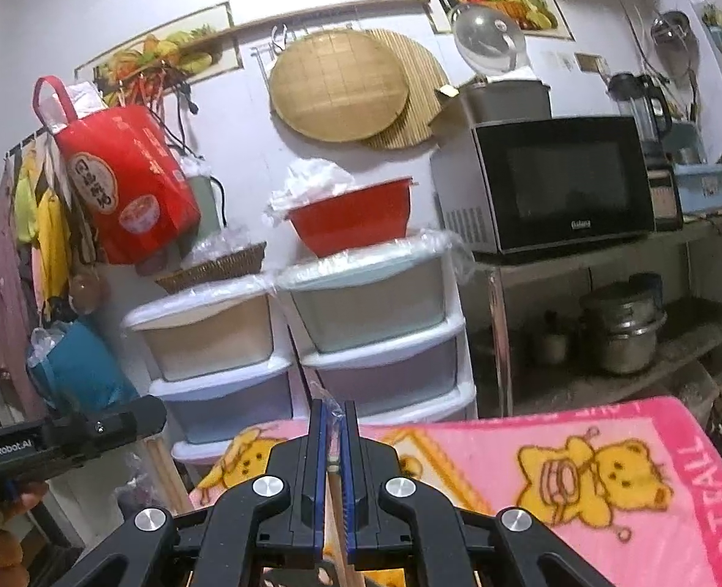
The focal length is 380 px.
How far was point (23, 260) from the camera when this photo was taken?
84.3 centimetres

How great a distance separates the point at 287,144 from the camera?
986 mm

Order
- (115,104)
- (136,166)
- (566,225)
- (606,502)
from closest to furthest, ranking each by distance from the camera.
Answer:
1. (606,502)
2. (566,225)
3. (136,166)
4. (115,104)

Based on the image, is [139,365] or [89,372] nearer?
[89,372]

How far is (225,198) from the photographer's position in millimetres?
994

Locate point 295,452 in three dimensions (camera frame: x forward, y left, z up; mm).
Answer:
(91, 17, -41)

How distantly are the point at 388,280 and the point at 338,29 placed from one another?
80.7cm

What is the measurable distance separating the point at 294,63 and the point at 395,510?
1.129 m

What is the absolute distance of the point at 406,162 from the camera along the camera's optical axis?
101.9 centimetres

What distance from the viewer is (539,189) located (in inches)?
26.43

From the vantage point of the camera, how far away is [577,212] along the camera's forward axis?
2.183ft

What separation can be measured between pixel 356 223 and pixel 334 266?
110 millimetres

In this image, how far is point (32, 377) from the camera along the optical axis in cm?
69.5

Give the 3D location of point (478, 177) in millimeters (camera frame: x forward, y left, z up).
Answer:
(722, -244, 240)

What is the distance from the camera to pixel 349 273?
668 mm

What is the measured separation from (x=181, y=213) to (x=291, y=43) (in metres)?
0.605

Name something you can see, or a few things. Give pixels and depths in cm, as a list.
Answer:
- pink bear blanket (610,505): 31.5 cm
- red basin (353,218): 72.4 cm
- microwave (561,186): 66.2 cm

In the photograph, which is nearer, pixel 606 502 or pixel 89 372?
pixel 606 502
